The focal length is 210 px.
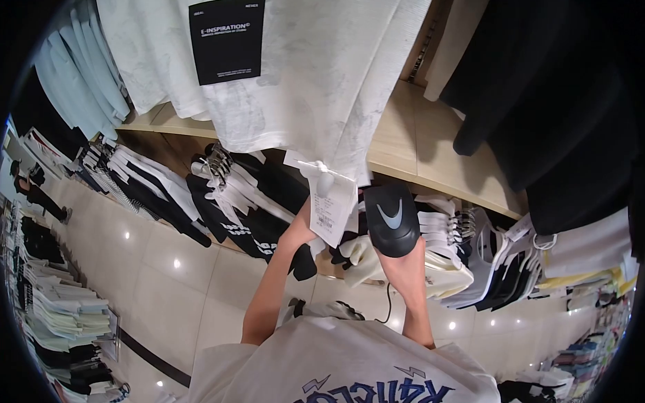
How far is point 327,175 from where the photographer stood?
7.20 inches

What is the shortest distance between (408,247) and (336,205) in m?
0.115

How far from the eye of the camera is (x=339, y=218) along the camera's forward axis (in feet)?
0.885

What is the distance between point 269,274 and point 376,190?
0.240m

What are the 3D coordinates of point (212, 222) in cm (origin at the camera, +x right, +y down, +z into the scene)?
(-43.0, 7.9, 74.9)

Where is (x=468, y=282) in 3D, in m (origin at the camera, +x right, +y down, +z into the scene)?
(0.518, 0.281, 0.579)

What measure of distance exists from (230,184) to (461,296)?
1.024 meters

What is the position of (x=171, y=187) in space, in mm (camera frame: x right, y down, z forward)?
(-602, -62, 687)

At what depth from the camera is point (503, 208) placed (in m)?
0.340

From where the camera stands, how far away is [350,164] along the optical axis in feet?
0.552

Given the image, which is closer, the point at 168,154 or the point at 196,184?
the point at 196,184

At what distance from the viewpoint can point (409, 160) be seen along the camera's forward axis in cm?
34.8

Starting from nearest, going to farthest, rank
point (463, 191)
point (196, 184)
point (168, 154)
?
point (463, 191), point (196, 184), point (168, 154)

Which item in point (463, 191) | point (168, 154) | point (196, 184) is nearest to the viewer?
point (463, 191)

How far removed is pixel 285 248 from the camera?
0.362 m

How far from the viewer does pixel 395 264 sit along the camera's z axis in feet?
0.940

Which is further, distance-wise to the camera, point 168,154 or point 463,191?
point 168,154

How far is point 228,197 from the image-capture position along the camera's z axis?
494 mm

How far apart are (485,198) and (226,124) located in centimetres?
45.9

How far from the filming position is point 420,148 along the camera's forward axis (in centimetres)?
36.3

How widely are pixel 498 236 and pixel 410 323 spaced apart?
664 millimetres

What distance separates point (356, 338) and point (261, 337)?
7.13 inches
